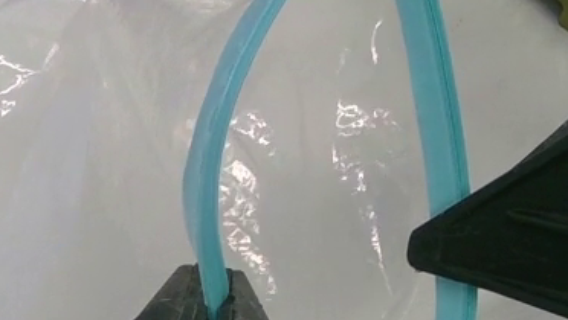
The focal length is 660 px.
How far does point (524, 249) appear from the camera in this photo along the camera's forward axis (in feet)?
0.640

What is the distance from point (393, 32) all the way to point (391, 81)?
1.44 inches

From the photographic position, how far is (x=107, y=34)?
393mm

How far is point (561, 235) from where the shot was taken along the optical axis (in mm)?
189

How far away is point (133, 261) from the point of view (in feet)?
1.112

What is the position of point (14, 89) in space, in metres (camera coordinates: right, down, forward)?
(-0.152, -0.040, 0.366)

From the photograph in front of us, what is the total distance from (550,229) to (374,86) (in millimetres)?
242

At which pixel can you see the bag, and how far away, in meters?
[25, 168], 0.349 meters

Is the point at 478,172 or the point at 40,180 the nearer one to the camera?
the point at 40,180

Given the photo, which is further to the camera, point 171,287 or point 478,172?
point 478,172

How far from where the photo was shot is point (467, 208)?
204 millimetres

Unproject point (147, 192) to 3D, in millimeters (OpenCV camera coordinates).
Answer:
(-74, 18, 352)

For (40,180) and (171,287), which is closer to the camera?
(171,287)

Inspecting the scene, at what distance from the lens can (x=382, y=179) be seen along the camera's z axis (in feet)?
1.291

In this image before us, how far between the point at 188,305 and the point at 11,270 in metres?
0.244

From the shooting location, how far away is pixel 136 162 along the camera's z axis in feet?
1.180

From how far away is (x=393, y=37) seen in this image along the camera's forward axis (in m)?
0.438

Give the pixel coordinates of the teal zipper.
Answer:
(225, 104)
